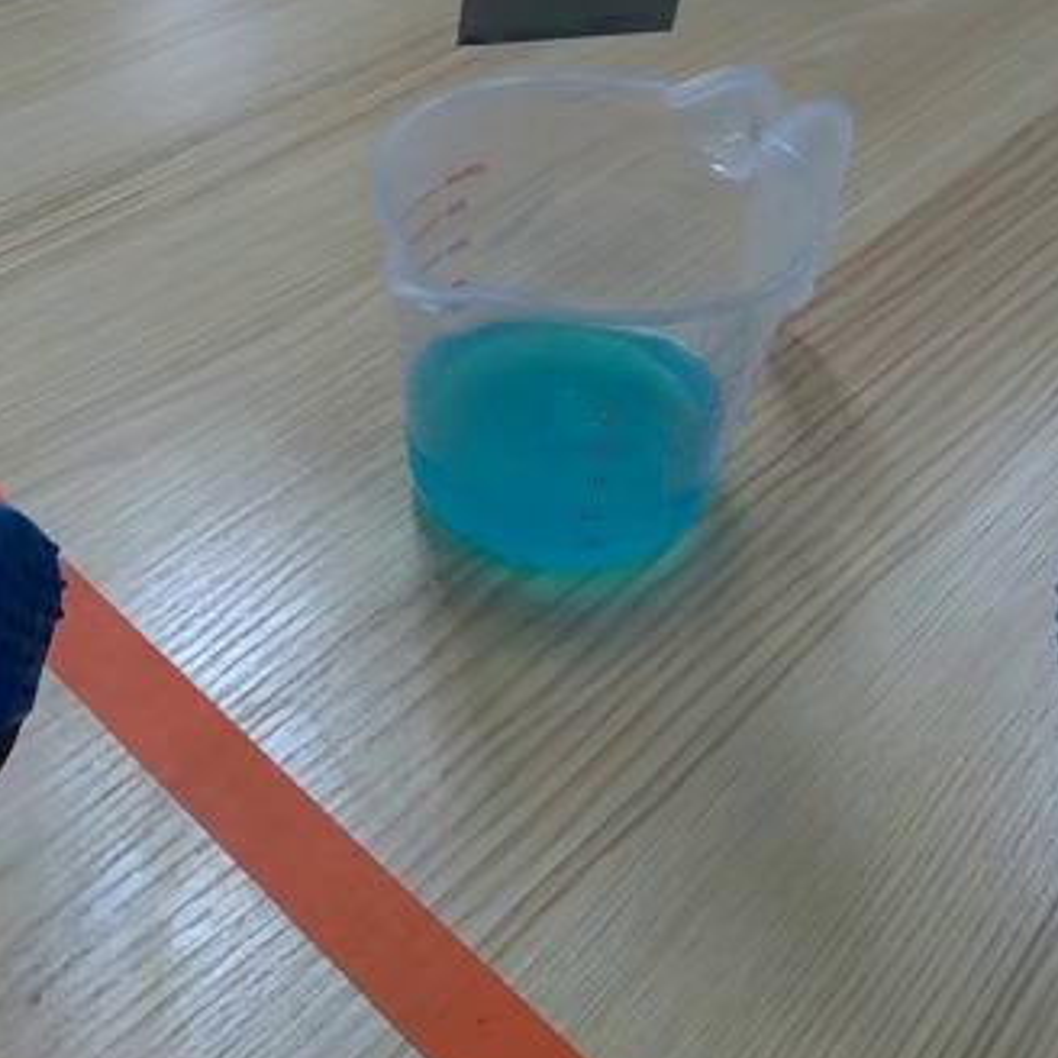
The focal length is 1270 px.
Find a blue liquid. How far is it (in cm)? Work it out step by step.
Pixel: (562, 443)
Edge pixels: (411, 446), (714, 446)
Size in pixels = 714 - 411 = 303 px
Physical size ~ 6.9 cm
Depth = focal length * physical size / size in pixels = 1270 * 6.9 / 303 = 28.9 cm
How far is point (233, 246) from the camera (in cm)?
38.3
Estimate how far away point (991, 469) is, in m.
0.330
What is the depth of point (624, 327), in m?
0.240
